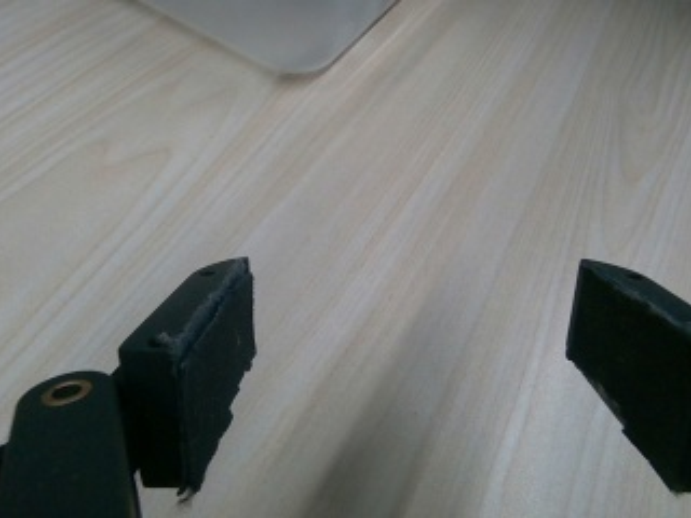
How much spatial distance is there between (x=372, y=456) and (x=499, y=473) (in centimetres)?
3.8

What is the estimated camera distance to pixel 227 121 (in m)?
0.191

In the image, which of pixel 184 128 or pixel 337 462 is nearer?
pixel 337 462

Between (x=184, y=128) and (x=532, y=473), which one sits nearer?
(x=532, y=473)

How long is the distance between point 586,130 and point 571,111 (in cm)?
1.3

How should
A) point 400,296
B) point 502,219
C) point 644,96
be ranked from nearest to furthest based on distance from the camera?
point 400,296
point 502,219
point 644,96

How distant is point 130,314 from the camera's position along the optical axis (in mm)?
148

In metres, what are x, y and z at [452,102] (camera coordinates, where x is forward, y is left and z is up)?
(0.211, -0.049, 0.071)

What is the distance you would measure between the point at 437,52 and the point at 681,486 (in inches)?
8.32

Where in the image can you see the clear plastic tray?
(283, 33)

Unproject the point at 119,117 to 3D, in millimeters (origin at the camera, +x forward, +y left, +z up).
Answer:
(186, 87, 55)

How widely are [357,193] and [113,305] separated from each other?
0.300ft

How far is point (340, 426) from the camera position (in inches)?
5.37

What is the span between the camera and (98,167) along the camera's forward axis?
0.571ft

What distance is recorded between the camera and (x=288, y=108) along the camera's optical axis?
198 mm

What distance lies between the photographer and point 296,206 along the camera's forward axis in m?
0.174

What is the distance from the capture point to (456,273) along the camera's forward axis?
0.545 feet

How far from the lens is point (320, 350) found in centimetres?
14.7
